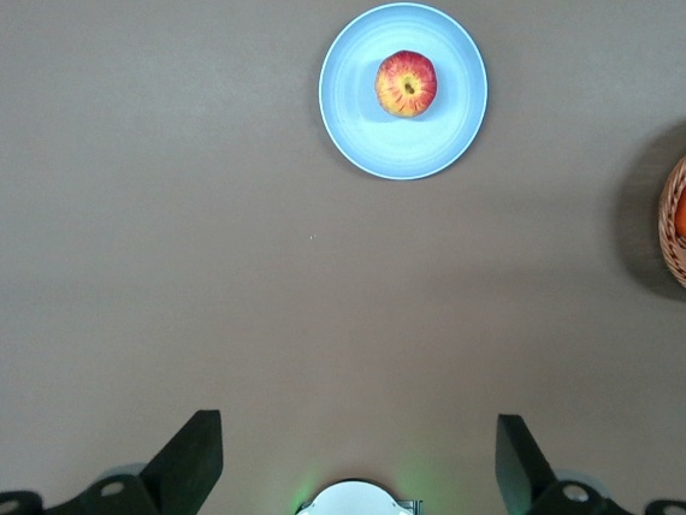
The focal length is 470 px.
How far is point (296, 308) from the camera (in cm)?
64.8
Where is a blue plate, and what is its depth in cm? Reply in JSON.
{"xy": [394, 148], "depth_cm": 57.9}
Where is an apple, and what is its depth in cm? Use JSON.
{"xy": [404, 82], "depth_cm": 50.7}
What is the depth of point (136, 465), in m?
0.720
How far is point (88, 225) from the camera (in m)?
0.616
